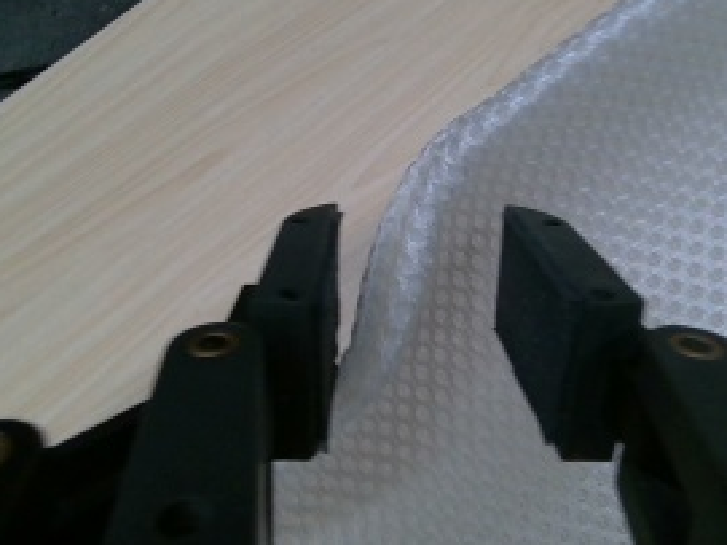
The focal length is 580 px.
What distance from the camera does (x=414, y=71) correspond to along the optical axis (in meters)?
0.254

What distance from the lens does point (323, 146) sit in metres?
0.253

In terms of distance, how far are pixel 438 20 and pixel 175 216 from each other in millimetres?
147

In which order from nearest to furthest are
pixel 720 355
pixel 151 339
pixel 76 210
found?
pixel 720 355, pixel 151 339, pixel 76 210

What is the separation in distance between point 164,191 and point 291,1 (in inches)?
4.42

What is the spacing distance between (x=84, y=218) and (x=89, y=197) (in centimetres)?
1.1

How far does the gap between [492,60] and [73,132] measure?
204 mm

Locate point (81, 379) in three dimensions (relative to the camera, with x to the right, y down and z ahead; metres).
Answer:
(-0.117, 0.044, 0.245)

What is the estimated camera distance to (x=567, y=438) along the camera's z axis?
86 mm

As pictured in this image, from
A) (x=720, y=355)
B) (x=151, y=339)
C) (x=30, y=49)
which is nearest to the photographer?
(x=720, y=355)

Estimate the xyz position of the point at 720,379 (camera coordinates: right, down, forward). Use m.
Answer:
(0.042, 0.013, 0.067)

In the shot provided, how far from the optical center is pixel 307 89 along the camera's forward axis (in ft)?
0.868

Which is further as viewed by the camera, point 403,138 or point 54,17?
point 54,17

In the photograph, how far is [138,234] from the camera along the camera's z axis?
26.1 cm

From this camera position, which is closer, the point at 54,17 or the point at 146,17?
the point at 146,17

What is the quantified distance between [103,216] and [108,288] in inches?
1.42

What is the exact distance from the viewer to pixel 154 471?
0.056m

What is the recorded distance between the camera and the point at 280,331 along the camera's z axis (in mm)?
81

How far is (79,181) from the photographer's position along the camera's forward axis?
0.914ft

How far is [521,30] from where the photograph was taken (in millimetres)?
248

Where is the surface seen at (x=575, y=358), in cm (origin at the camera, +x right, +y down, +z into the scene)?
(3.0, 1.2, 8.1)

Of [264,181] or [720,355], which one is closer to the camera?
[720,355]

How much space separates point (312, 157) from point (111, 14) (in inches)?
44.89
